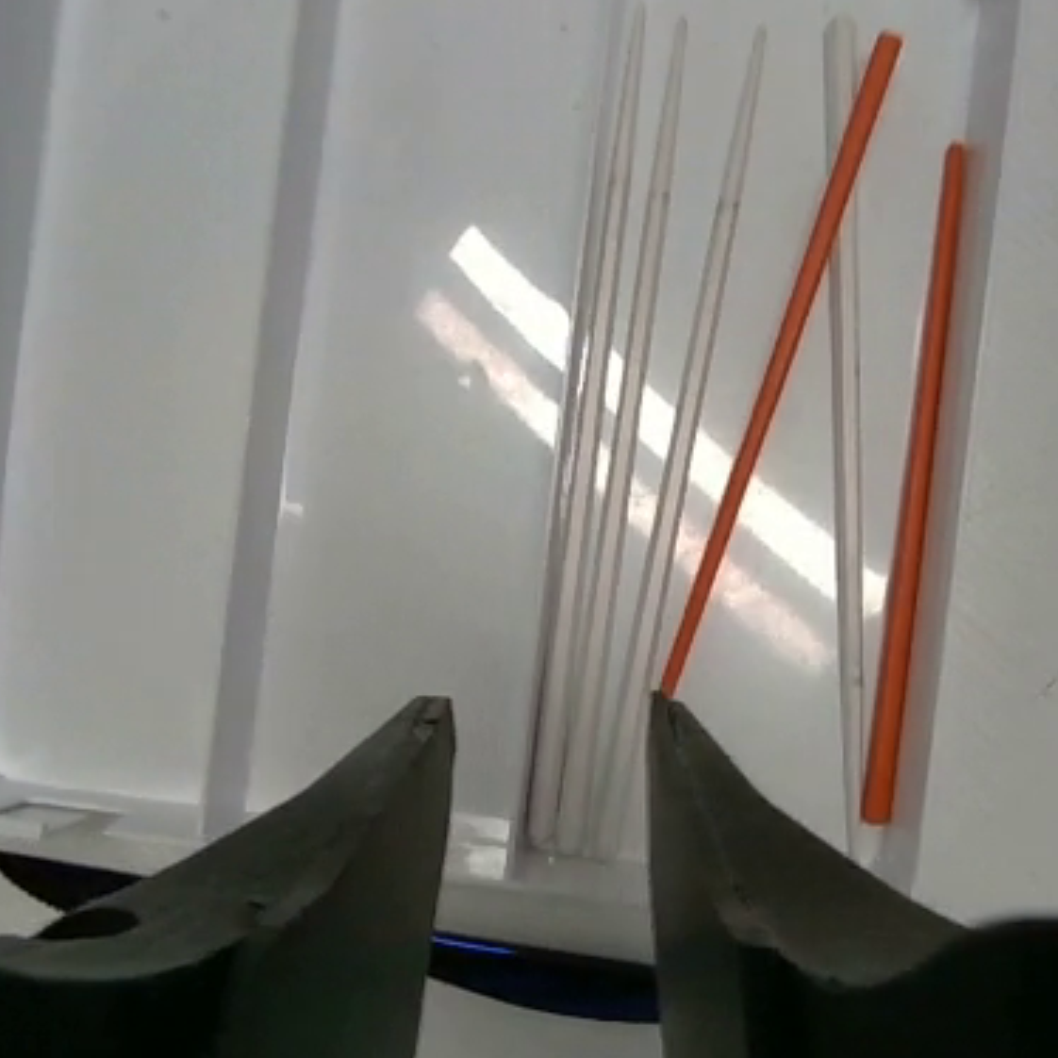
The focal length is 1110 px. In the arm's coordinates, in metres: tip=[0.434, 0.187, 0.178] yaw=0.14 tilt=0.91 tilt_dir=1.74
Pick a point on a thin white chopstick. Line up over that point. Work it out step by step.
Thin white chopstick: pixel (654, 586)
Spot straight below the gripper: (593, 676)
Gap right in the picture ≈ 0.017 m
Gap up in the picture ≈ 0.025 m
Picture right, in the arm's axes = (cos(yaw), sin(yaw)) = (cos(0.14), sin(0.14)) = (0.990, 0.140)
Picture up, in the arm's axes = (-sin(yaw), cos(yaw)) = (-0.140, 0.990)
Move = gap right · picture right + gap up · picture up = 0.017 · (0.990, 0.140) + 0.025 · (-0.140, 0.990) = (0.013, 0.027) m
Goal = tip + move = (0.434, 0.187) + (0.013, 0.027) = (0.447, 0.214) m
Distance to move = √(0.013² + 0.027²) = 0.030 m
Already lined up (within 0.02 m)? 0.030 ≥ 0.02, so no
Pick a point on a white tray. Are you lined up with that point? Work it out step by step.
White tray: pixel (131, 244)
Spot straight below the gripper: (593, 676)
Gap right in the picture ≈ -0.133 m
Gap up in the picture ≈ 0.121 m
Picture right, in the arm's axes = (cos(yaw), sin(yaw)) = (cos(0.14), sin(0.14)) = (0.990, 0.140)
Picture up, in the arm's axes = (-sin(yaw), cos(yaw)) = (-0.140, 0.990)
Move = gap right · picture right + gap up · picture up = -0.133 · (0.990, 0.140) + 0.121 · (-0.140, 0.990) = (-0.149, 0.101) m
Goal = tip + move = (0.434, 0.187) + (-0.149, 0.101) = (0.285, 0.288) m
Distance to move = √((-0.149)² + 0.101²) = 0.180 m
Lined up (within 0.02 m)? 0.180 ≥ 0.02, so no
